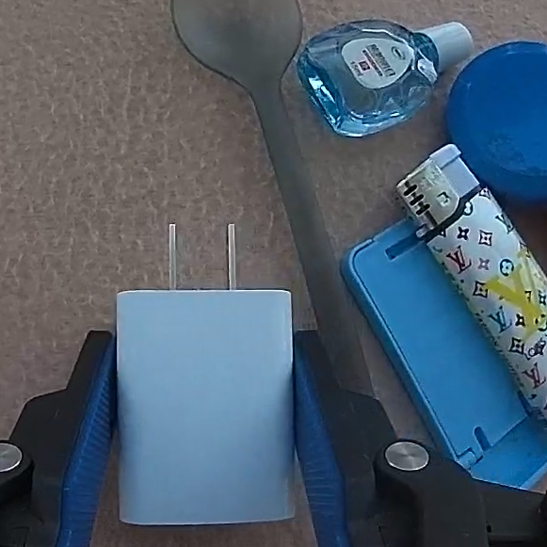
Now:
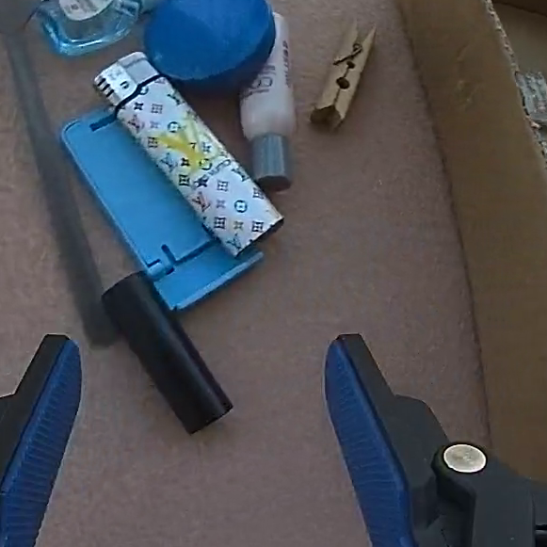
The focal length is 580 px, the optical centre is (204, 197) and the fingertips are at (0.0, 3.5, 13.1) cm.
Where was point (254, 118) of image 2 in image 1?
out of view
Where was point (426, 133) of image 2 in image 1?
out of view
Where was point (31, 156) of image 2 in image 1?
[302, 294]
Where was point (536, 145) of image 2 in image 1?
out of view
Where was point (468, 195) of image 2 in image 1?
out of view
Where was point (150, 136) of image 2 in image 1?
[477, 279]
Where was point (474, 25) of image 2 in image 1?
out of view
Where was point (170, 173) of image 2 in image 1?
[500, 334]
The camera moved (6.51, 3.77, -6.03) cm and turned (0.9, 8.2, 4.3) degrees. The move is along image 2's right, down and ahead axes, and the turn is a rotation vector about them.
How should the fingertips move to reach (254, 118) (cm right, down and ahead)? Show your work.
Match in image 1: out of view, so can't triangulate
Estimated depth ~ 20.3 cm
Right of the camera = (x - centre x) * depth / focal length = (254 - 204) * 20.3 / 580 = 1.8 cm
Down from the camera = (y - centre y) * depth / focal length = (118 - 197) * 20.3 / 580 = -2.8 cm
Offset = (right, down, depth) - fingertips = (1.8, -2.8, 20.3) - (0.0, 3.5, 13.1) = (1.8, -6.3, 7.2) cm
Between the fingers? no
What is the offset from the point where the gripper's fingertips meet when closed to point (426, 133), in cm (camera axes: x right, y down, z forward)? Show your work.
Match in image 1: out of view, so can't triangulate
Estimated depth ~ 23.3 cm
Right of the camera ~ 9.5 cm
Down from the camera ~ -2.7 cm
Offset = (right, down, depth) - fingertips = (9.5, -2.7, 23.3) - (0.0, 3.5, 13.1) = (9.5, -6.2, 10.2) cm
Between the fingers? no
